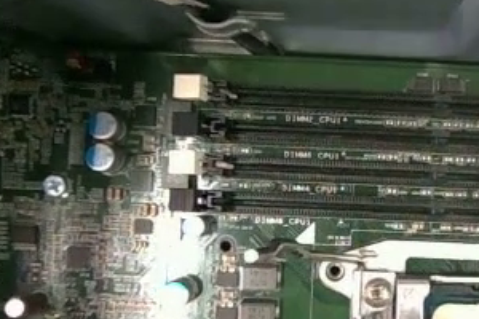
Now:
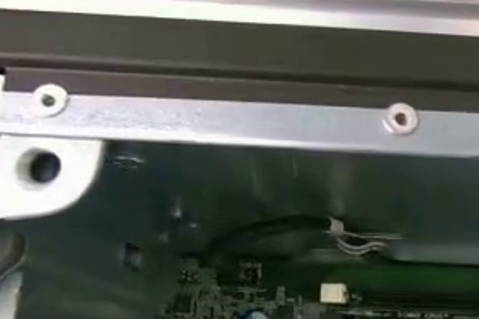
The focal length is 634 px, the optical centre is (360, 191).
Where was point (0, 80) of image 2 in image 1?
out of view
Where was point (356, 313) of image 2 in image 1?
[231, 115]
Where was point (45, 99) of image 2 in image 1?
out of view
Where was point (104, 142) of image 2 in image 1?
out of view
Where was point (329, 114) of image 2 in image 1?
out of view
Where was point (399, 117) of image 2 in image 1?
out of view
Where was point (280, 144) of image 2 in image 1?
out of view
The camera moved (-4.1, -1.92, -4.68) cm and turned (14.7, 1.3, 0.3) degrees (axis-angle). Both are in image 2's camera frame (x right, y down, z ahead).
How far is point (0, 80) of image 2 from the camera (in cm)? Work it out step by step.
In image 1: out of view, so can't triangulate
Estimated depth: about 9.1 cm
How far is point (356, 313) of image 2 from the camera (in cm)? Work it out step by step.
In image 1: (231, 115)
Lens distortion: small
With the camera's turn undone = (231, 115) rotated by (-14.7, -1.3, -0.3) degrees = (216, 279)
Shift in x = 216 - 356 = -140 px
Pixels from centre = 216 - 360 = -144 px
Depth = (focal length * move right - pixels from centre * move ahead) / shift = (634 * (-4.1) - (-144) * (-4.68)) / (-140) = (-2599.4 - 673.92) / (-140) = -3273.32 / (-140) = 23.4 cm
